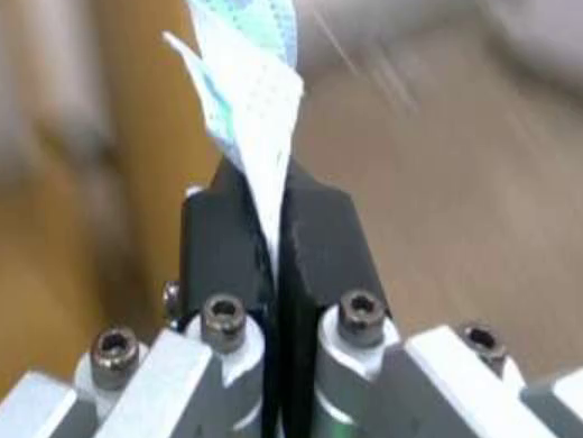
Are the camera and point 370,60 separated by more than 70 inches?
no
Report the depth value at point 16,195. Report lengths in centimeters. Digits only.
69.5
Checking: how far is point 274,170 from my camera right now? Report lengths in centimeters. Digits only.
11.5
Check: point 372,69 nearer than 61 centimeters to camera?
no
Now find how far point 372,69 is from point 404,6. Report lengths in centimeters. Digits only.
26.4
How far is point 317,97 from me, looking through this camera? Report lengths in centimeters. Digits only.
102.4
